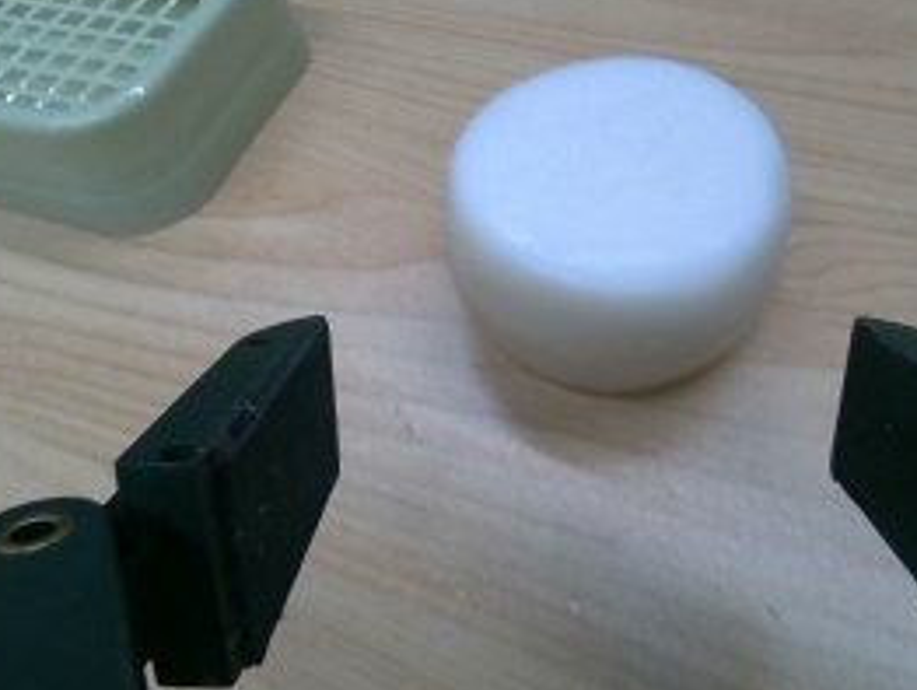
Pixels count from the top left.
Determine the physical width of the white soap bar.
60 mm.
